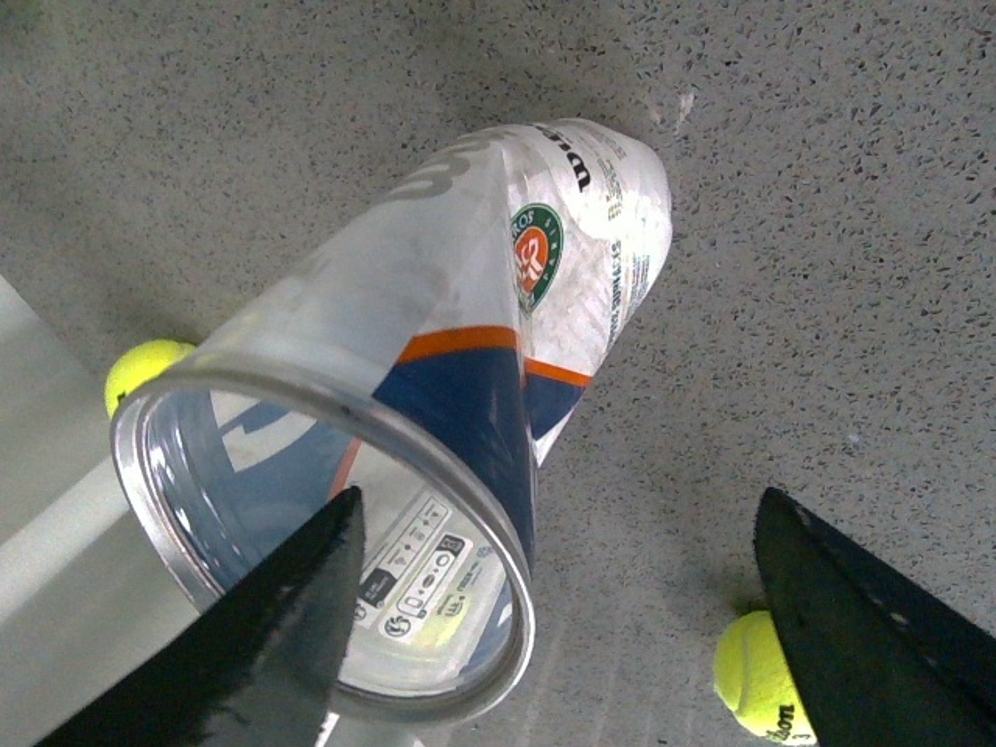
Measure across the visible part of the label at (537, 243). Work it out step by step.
Actual size ≈ 2.6 cm
Edge pixels: (537, 204), (537, 304)
Size in the image = 304 - 204 = 100 px
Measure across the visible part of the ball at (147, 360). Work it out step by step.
Actual size ≈ 5.0 cm
Edge pixels: (104, 396), (172, 341)
Size in the image = sqrt((172 - 104)^2 + (396 - 341)^2) = 87 px
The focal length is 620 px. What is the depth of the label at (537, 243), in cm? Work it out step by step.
Distance from the camera = focal length * actual size / size in the image = 620 * 2.6 / 100 = 16.1 cm
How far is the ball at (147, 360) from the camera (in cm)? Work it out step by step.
Distance from the camera = focal length * actual size / size in the image = 620 * 5.0 / 87 = 35.6 cm
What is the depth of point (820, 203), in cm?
23.3
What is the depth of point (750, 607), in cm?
36.4
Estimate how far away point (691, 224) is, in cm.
25.4
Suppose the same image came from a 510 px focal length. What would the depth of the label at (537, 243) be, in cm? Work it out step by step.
Distance from the camera = focal length * actual size / size in the image = 510 * 2.6 / 100 = 13.3 cm
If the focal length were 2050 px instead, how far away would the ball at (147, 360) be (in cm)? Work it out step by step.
Distance from the camera = focal length * actual size / size in the image = 2050 * 5.0 / 87 = 117.8 cm
